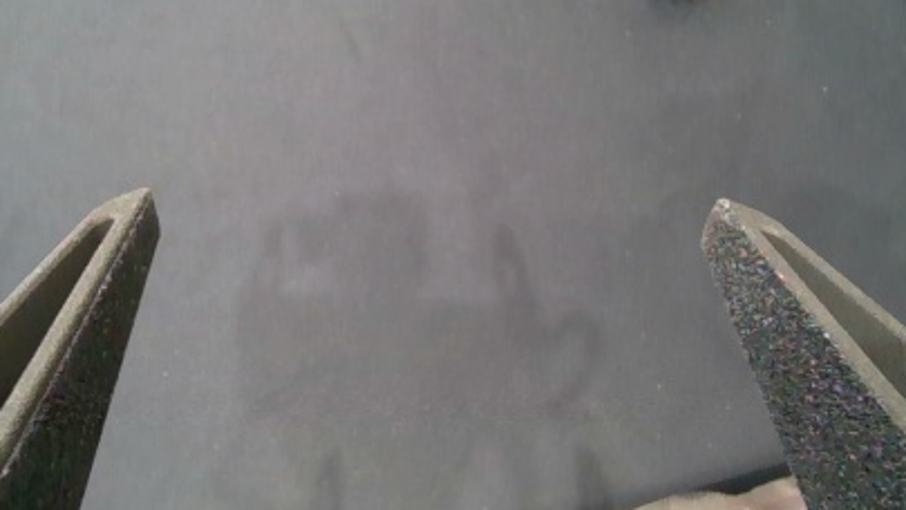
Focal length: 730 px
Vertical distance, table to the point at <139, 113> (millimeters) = 0
